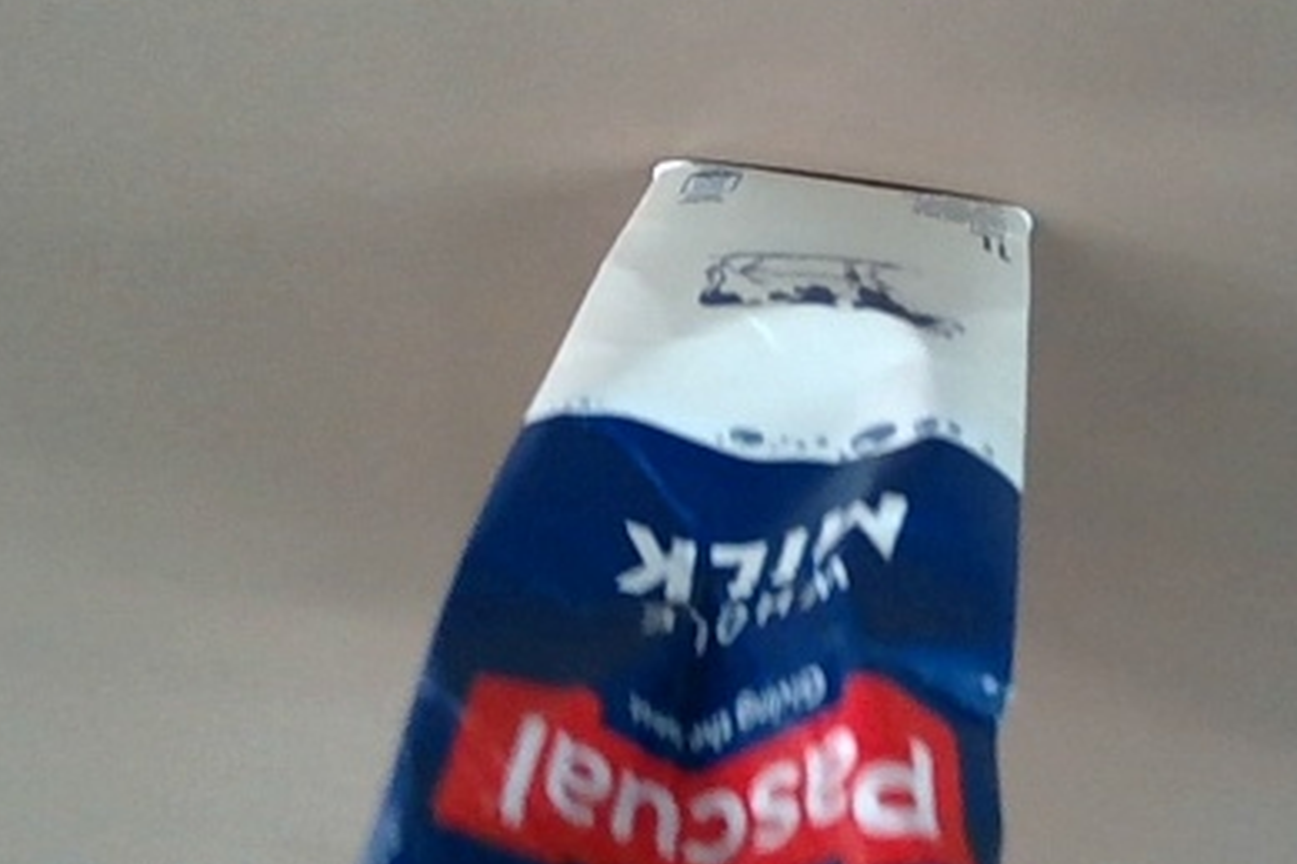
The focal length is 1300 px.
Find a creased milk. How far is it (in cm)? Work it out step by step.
Position in the image: (725, 652)
Endpoints: (408, 723), (1001, 723)
Size in pixels = 1001 - 408 = 593 px
Real size ≈ 5.5 cm
Depth = focal length × real size / size in pixels = 1300 × 5.5 / 593 = 12.1 cm
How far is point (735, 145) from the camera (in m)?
0.246
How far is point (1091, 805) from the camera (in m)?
0.327
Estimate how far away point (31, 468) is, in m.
0.304
